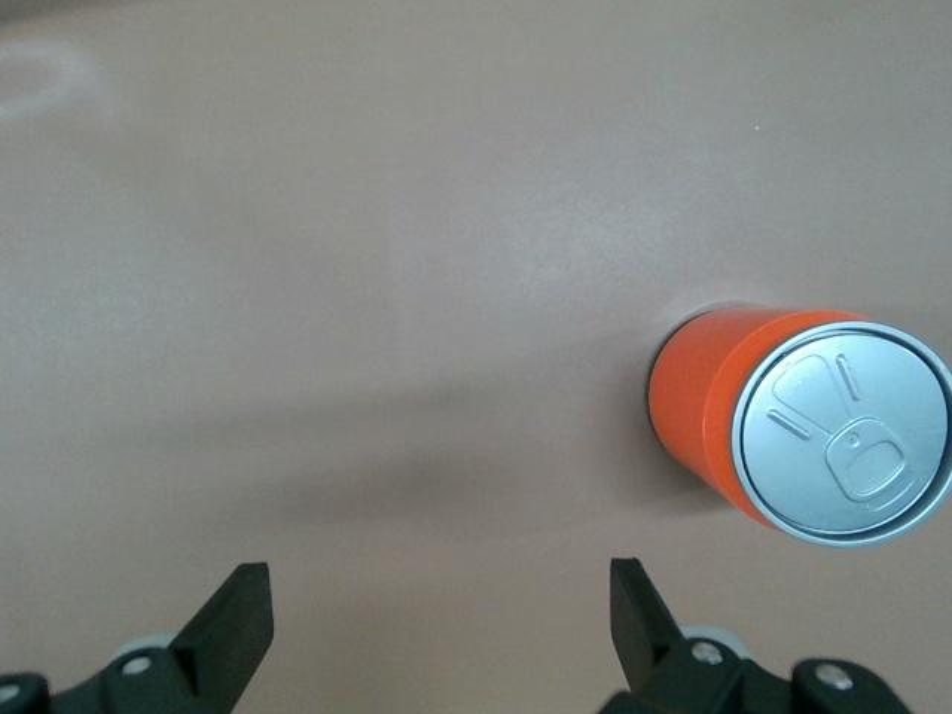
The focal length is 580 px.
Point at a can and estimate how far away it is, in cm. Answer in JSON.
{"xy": [808, 412], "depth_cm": 41.1}
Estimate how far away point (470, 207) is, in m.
0.608
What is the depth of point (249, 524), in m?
0.653
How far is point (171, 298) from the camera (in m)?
0.629
